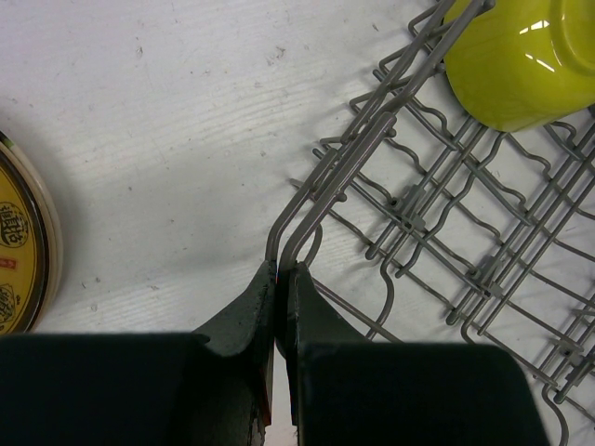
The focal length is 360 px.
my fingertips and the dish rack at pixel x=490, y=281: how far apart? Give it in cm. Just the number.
18.5
